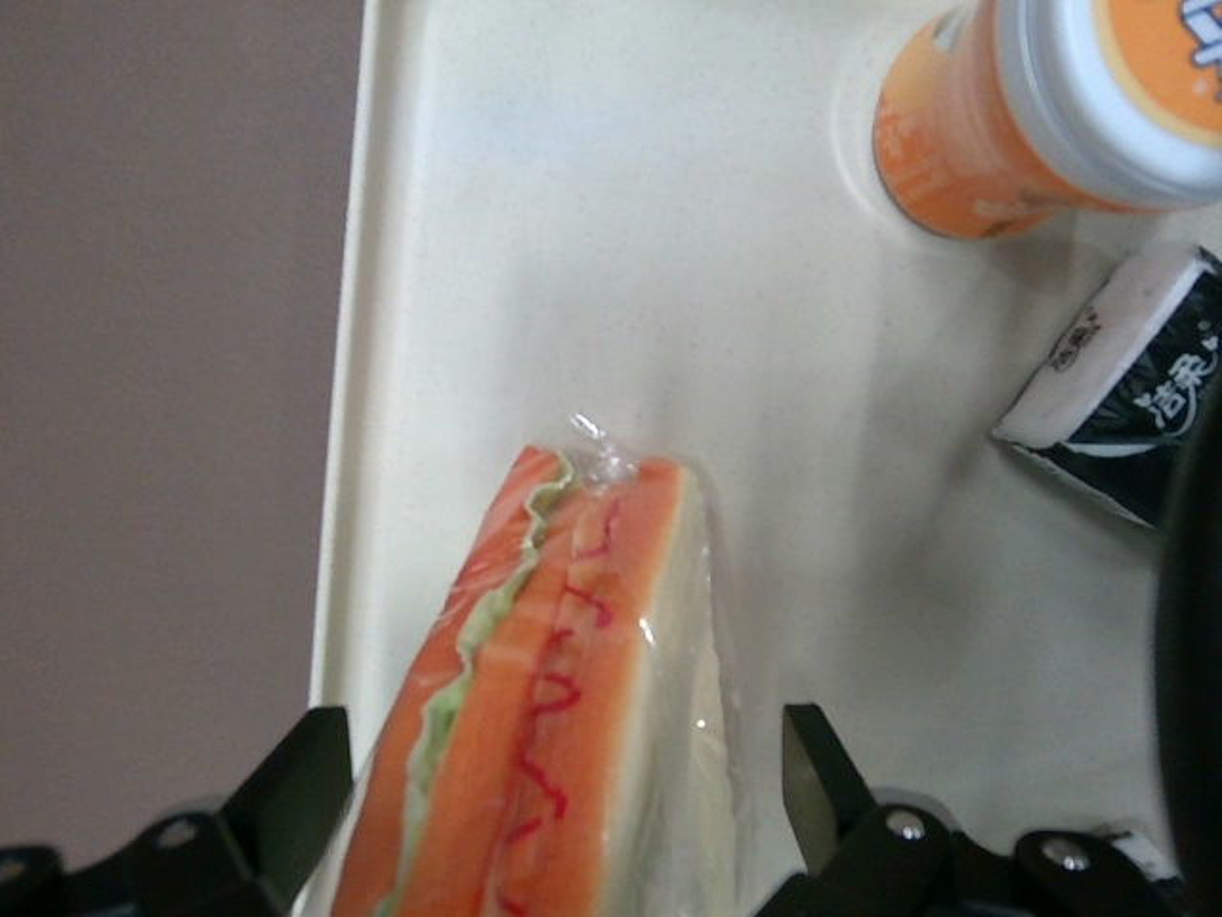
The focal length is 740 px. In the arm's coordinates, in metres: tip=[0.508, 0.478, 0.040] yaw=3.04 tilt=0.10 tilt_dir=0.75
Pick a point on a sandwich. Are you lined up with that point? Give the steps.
Sandwich: at (554, 707)
Where the gripper would land: (594, 622)
Gap right in the image ≈ 0.001 m
Gap up in the image ≈ 0.018 m (as if seen from straight overhead; perspective puts the point's pixel below the landing spot)
Image right, in the arm's axes = (cos(yaw), sin(yaw)) = (cos(3.04), sin(3.04)) = (-0.995, 0.101)
Image up, in the arm's axes = (-sin(yaw), cos(yaw)) = (-0.101, -0.995)
Move = gap right * image right + gap up * image up = 0.001 * (-0.995, 0.101) + 0.018 * (-0.101, -0.995) = (-0.003, -0.018) m
Target = tip + move = (0.508, 0.478) + (-0.003, -0.018) = (0.505, 0.460) m
Distance to move = sqrt((-0.003)^2 + (-0.018)^2) = 0.018 m
Lined up (within 0.02 m)? 0.018 < 0.02, so yes
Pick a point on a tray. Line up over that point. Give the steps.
Tray: at (575, 249)
Where the gripper would land: (594, 622)
Gap right in the image ≈ -0.002 m
Gap up in the image ≈ 0.098 m
Image right, in the arm's axes = (cos(yaw), sin(yaw)) = (cos(3.04), sin(3.04)) = (-0.995, 0.101)
Image up, in the arm's axes = (-sin(yaw), cos(yaw)) = (-0.101, -0.995)
Move = gap right * image right + gap up * image up = -0.002 * (-0.995, 0.101) + 0.098 * (-0.101, -0.995) = (-0.008, -0.098) m
Target = tip + move = (0.508, 0.478) + (-0.008, -0.098) = (0.500, 0.380) m
Distance to move = sqrt((-0.008)^2 + (-0.098)^2) = 0.098 m
Lined up to begin with (within 0.02 m)? 0.098 >= 0.02, so no
